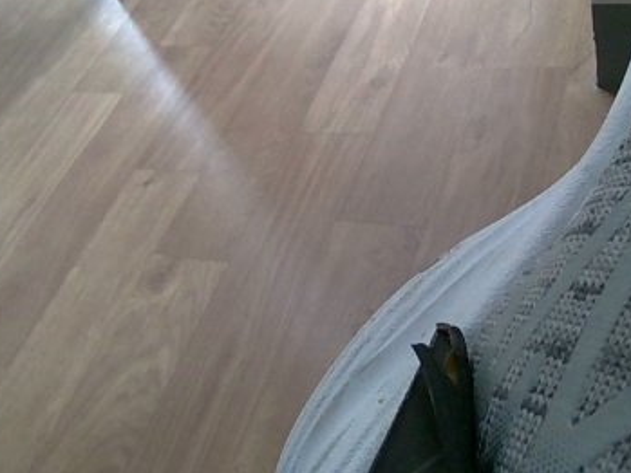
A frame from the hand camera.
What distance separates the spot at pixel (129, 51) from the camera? 1312mm
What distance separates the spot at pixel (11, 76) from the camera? 1427mm
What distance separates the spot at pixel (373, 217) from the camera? 833mm
